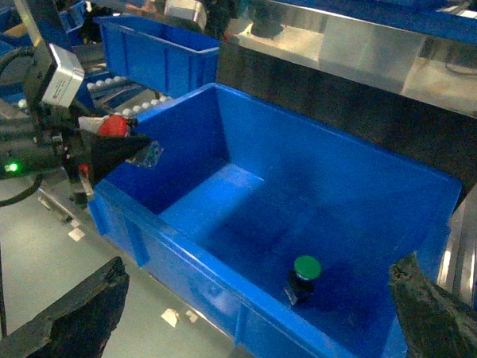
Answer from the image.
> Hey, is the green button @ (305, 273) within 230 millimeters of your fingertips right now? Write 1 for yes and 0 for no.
0
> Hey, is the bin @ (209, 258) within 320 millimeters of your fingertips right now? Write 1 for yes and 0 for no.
1
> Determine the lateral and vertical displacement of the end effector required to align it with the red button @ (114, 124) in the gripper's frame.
141 millimeters to the left; 36 millimeters down
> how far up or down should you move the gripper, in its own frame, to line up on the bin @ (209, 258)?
150 millimeters down
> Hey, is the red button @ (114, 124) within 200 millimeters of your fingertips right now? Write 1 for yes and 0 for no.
0
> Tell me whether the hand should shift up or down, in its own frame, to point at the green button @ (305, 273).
down
